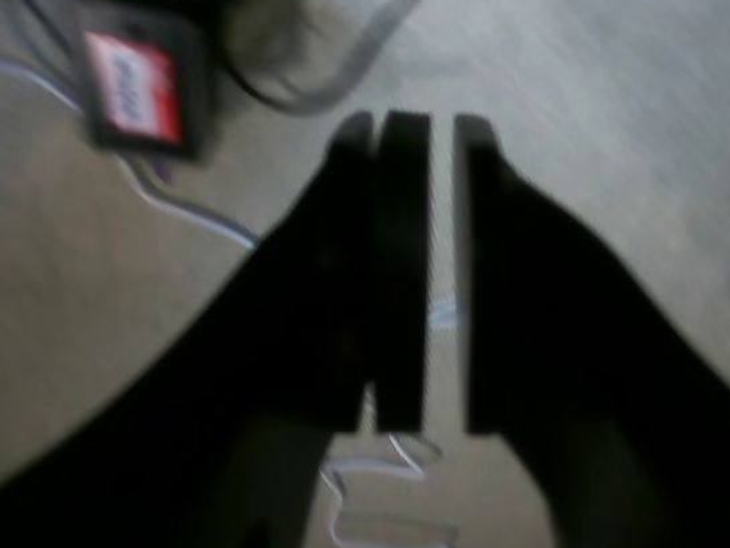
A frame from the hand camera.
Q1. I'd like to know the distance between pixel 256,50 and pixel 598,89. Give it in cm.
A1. It comes to 31.3 centimeters.

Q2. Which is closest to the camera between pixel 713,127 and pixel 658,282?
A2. Pixel 713,127 is nearer the lens.

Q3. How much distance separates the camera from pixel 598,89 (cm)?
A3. That's 65.5 centimeters.

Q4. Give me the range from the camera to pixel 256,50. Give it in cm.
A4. About 65.4 centimeters from the camera.

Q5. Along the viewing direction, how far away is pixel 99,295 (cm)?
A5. Somewhere near 89.6 centimeters.

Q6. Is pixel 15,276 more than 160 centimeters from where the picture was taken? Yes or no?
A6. No.

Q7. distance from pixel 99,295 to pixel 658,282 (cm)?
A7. 65.0 centimeters

